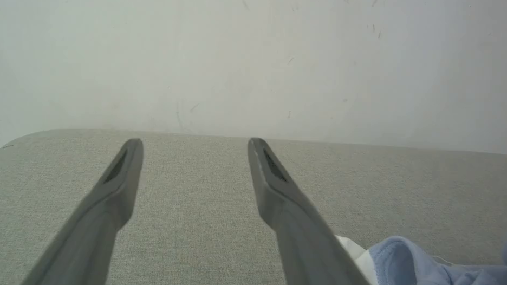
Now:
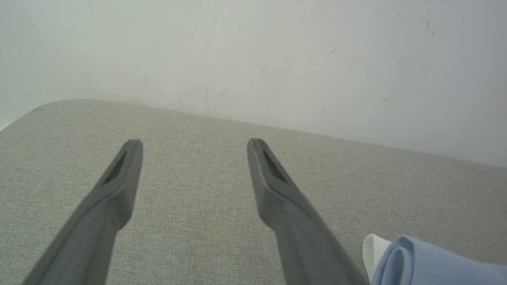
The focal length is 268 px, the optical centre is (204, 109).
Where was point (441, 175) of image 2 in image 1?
[399, 167]
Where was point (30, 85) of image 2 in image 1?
[0, 120]
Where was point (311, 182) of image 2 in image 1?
hidden
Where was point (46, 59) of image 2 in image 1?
[15, 93]
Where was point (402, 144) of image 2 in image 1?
[367, 139]
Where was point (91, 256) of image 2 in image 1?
on the gripper
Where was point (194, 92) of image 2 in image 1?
[166, 111]
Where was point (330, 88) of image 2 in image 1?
[294, 94]
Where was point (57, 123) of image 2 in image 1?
[28, 158]
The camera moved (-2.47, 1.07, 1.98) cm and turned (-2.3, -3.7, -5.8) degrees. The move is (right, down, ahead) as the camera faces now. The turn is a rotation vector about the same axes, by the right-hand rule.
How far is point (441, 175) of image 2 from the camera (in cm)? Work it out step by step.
Match in image 1: (399, 167)
Lens distortion: too large to triangulate
Depth by eye ≈ 39.3 cm
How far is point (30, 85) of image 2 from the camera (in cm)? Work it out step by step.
Match in image 1: (0, 120)
Lens distortion: small
Corrected for the turn = (0, 120) rotated by (2.3, 3.7, 5.8) degrees = (26, 90)
Shift in y = 90 - 85 = 5 px, too small to triangulate
Depth by eye ≈ 66.3 cm
